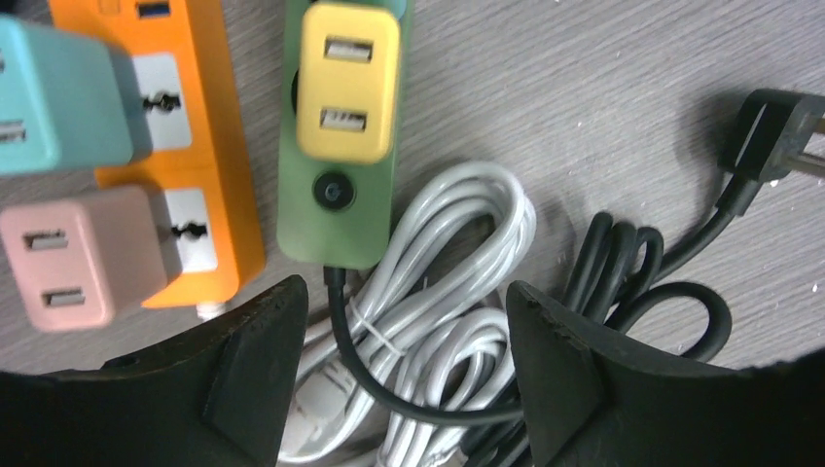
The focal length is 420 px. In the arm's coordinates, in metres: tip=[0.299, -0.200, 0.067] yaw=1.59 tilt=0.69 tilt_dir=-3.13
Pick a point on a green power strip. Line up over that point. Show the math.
Green power strip: pixel (339, 238)
Going straight down, the gripper lands at: (406, 262)
Error right in the picture ≈ -0.026 m
Error up in the picture ≈ 0.013 m
Picture right, in the arm's axes = (cos(yaw), sin(yaw)) = (cos(1.59), sin(1.59)) = (-0.019, 1.000)
Picture up, in the arm's axes = (-sin(yaw), cos(yaw)) = (-1.000, -0.019)
Move = error right × picture right + error up × picture up = -0.026 × (-0.019, 1.000) + 0.013 × (-1.000, -0.019) = (-0.013, -0.026) m
New position = tip + move = (0.299, -0.200) + (-0.013, -0.026) = (0.286, -0.226) m
Length of the move = √((-0.013)² + (-0.026)²) = 0.029 m
Already lined up (within 0.02 m)? 0.029 ≥ 0.02, so no
